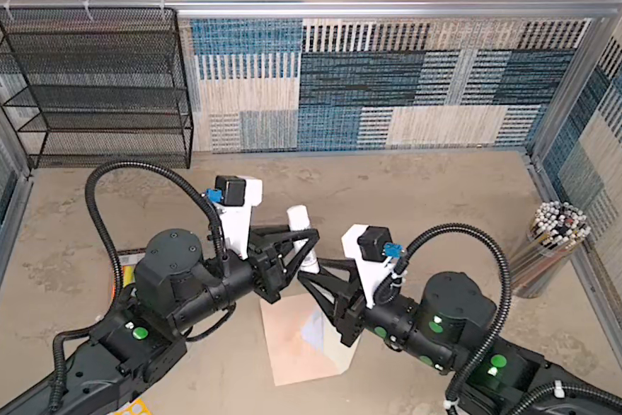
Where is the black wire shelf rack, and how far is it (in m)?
(82, 83), 1.117 m
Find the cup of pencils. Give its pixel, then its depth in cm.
(557, 229), 86.2 cm
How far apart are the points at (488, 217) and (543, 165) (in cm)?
25.3
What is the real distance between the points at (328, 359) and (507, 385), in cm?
40.6
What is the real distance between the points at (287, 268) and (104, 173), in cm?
24.1
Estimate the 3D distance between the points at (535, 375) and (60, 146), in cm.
96.8
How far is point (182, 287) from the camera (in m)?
0.541
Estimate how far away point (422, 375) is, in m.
0.901
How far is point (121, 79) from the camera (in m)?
1.114
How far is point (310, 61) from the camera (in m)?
1.083
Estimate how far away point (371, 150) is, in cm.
127.0
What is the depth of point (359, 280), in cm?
60.6
